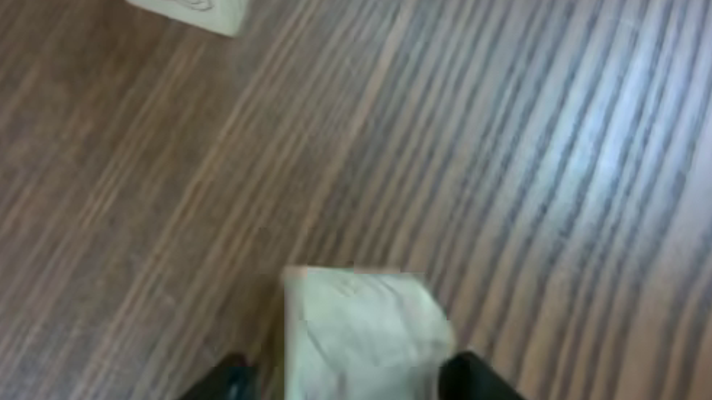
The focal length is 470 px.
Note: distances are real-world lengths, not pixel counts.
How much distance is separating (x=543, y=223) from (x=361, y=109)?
0.063 m

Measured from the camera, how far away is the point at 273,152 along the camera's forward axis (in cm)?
12.7

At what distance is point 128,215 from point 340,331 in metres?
0.062

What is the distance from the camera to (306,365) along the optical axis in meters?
0.095

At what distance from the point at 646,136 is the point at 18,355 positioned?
0.187 metres

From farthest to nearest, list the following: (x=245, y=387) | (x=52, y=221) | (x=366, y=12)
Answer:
(x=366, y=12) → (x=52, y=221) → (x=245, y=387)

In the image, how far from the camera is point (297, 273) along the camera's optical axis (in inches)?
4.38

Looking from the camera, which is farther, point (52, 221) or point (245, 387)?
point (52, 221)

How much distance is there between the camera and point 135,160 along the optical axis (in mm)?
120

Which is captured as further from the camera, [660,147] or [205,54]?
[660,147]

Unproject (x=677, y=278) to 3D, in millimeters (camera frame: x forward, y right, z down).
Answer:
(147, 102, 25)

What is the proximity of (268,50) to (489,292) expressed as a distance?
92 mm

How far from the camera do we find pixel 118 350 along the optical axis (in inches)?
4.46

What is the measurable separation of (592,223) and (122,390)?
0.138 meters

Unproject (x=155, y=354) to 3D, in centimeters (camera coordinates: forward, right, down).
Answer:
(11.5, -4.9, 3.8)

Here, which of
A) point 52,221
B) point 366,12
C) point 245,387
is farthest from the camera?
point 366,12

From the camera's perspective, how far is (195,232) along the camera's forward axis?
0.394 ft

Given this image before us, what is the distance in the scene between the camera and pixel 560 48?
149mm

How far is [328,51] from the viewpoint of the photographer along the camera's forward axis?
13.3 cm

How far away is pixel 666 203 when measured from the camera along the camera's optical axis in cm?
15.0

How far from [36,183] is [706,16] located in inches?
8.37

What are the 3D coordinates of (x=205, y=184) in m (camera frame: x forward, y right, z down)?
(0.122, -0.039, -0.004)

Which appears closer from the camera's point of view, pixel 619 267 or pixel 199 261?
pixel 199 261
